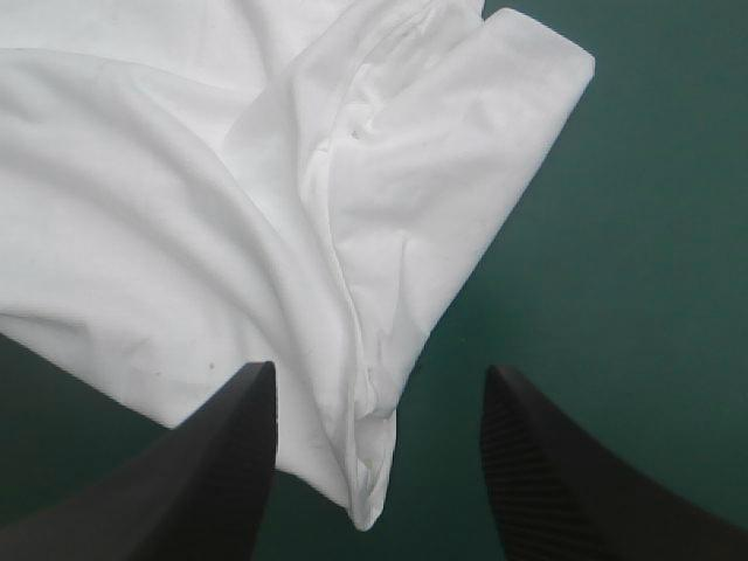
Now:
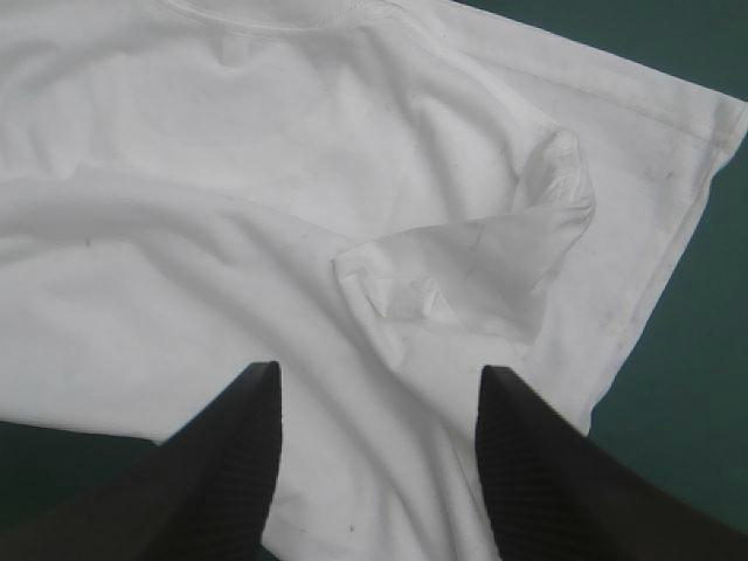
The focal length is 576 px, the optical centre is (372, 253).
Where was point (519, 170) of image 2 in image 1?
out of view
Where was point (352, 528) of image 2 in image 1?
[212, 365]
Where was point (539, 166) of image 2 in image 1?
out of view
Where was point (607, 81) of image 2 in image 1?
out of view
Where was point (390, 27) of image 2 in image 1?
out of view
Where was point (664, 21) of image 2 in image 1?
out of view
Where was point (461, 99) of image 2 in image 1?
out of view
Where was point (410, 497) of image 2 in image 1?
[263, 318]
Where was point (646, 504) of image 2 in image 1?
on the gripper
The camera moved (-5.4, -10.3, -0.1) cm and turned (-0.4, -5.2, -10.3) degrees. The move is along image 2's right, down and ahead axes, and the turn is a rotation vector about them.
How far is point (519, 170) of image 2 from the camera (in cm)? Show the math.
Same point in image 1: out of view, so can't triangulate
Depth ~ 29.7 cm
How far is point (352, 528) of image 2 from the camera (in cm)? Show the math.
Same point in image 1: (212, 365)
Lens distortion: small
With the camera's turn undone = (212, 365) rotated by (0.4, 5.2, 10.3) degrees = (250, 333)
Shift in y = 333 - 528 = -195 px
Pixels from centre = 333 - 253 = 80 px
Depth = (focal length * move down - pixels from centre * move ahead) / shift = (576 * (-10.3) - 80 * (-0.1)) / (-195) = (-5932.8 - (-8)) / (-195) = -5924.8 / (-195) = 30.4 cm
